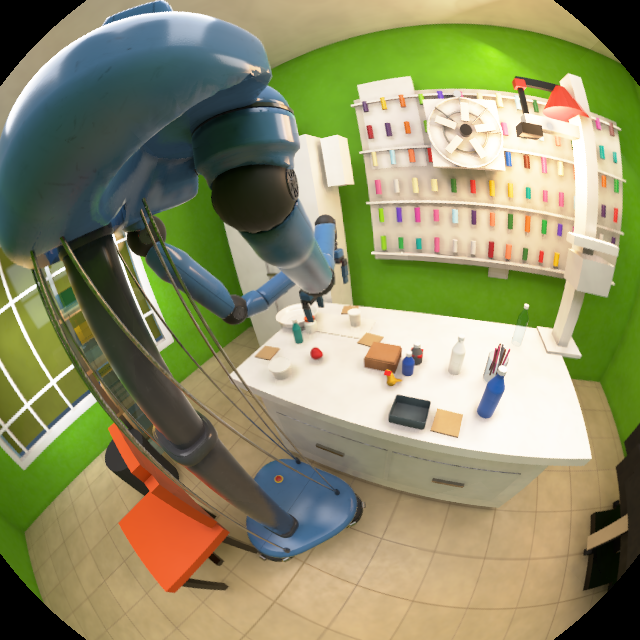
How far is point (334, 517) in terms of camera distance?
822 millimetres

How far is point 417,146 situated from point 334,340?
4.360ft

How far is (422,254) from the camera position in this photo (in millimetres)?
1519

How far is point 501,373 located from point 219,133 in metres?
0.842

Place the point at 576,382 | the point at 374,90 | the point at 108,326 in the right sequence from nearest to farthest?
the point at 108,326 → the point at 374,90 → the point at 576,382

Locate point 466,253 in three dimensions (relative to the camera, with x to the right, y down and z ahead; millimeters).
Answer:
(997, -452, 1370)

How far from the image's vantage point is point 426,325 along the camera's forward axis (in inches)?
47.89

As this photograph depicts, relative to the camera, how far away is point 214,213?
7.751ft

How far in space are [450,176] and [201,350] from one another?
2.848 metres

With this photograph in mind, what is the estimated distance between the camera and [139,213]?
27.3 centimetres

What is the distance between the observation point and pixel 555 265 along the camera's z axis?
3.298ft

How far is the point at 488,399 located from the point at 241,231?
32.37 inches

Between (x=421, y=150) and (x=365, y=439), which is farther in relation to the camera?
(x=421, y=150)

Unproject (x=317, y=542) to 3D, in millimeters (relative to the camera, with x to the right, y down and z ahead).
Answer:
(-11, 971, 721)

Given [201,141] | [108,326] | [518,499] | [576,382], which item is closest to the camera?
[201,141]

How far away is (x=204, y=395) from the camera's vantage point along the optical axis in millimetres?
2053

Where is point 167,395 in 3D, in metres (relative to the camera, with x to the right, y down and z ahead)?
(-0.264, 0.131, 0.341)

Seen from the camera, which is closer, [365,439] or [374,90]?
[365,439]

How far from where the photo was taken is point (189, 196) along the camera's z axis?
36.2 cm

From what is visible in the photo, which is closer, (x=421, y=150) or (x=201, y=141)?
(x=201, y=141)

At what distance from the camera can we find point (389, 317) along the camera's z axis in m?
1.352

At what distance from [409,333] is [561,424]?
0.868 metres

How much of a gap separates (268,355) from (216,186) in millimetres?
1029
